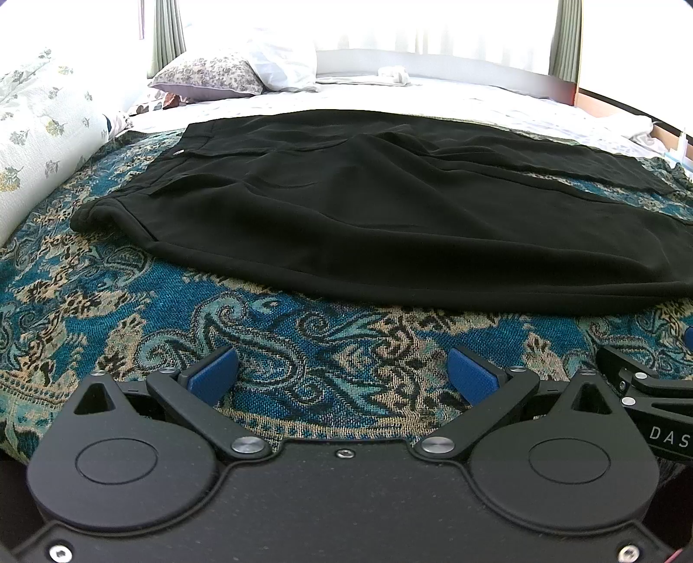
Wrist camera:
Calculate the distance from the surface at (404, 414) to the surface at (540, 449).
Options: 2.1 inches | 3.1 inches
3.1 inches
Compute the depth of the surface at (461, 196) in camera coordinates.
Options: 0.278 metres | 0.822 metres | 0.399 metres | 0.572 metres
0.278 metres
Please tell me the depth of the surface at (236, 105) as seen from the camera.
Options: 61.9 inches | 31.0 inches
31.0 inches
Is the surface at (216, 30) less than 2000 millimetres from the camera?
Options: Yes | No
Yes
